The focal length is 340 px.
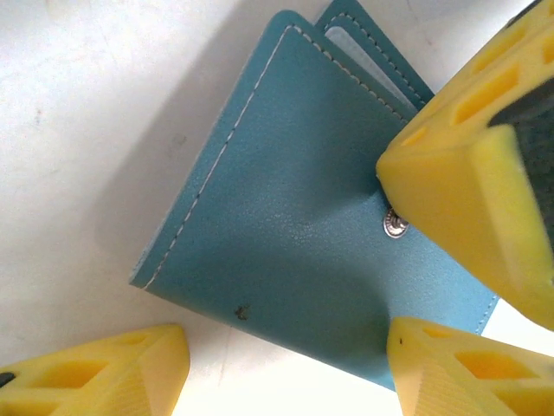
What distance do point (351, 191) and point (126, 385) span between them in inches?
2.46

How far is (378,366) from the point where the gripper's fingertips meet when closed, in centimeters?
3.0

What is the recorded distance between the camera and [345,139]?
0.258 feet

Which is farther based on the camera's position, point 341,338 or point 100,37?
point 341,338

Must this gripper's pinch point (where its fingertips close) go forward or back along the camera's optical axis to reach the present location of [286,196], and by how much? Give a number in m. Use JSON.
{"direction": "back", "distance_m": 0.018}

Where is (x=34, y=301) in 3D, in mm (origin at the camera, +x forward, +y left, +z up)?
(75, 54, -21)

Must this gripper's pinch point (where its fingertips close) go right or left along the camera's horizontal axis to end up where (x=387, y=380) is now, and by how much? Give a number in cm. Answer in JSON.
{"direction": "right", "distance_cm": 3.1}

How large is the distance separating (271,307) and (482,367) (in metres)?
0.046

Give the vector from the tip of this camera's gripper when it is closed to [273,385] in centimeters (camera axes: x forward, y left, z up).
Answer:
(1.1, 0.3, -2.0)

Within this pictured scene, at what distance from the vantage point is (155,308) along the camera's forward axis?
86 mm

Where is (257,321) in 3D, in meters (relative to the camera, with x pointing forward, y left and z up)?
(0.078, 0.005, -0.026)

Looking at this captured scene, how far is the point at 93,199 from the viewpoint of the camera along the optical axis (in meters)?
0.075

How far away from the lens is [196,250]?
7.0cm

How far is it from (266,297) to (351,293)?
24 millimetres

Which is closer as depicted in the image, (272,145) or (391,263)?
(272,145)

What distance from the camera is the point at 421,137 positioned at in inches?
2.49

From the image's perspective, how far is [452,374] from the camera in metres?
0.061

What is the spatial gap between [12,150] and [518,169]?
0.087 metres

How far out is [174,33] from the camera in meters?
0.074

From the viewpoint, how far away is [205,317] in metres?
0.091

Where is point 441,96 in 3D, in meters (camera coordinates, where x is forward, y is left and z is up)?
(0.071, -0.035, 0.023)

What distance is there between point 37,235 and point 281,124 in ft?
0.189

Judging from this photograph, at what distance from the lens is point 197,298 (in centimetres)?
7.2

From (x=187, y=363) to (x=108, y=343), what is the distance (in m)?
0.027
